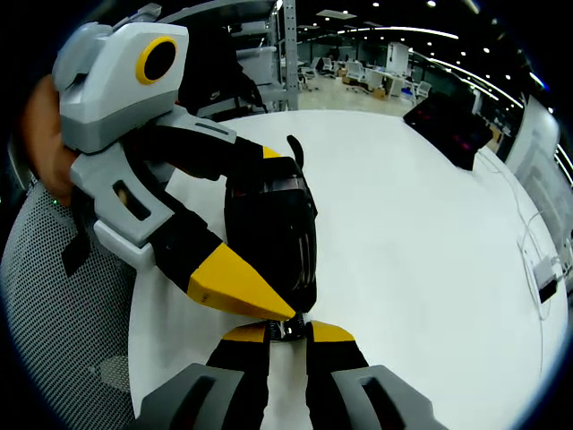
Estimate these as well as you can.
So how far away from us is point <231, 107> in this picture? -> 813 mm.
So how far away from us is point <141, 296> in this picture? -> 138 mm.
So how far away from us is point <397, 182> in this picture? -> 220 mm.
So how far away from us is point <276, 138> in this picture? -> 302 mm.
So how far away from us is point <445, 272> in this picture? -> 141 mm.
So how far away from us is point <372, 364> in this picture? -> 104 mm.
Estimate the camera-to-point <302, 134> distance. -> 302 mm.
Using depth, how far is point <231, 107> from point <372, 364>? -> 1076 mm.
